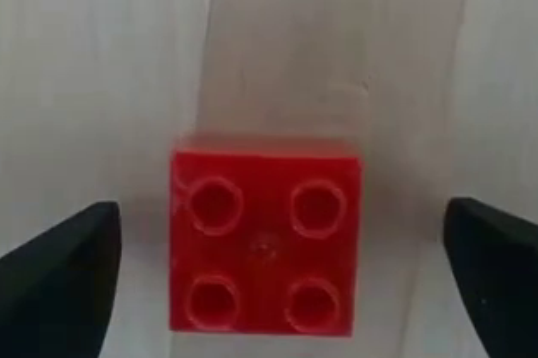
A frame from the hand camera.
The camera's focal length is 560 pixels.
distance camera to the red square block:
9.1 centimetres
breadth of the red square block:
3.1 centimetres
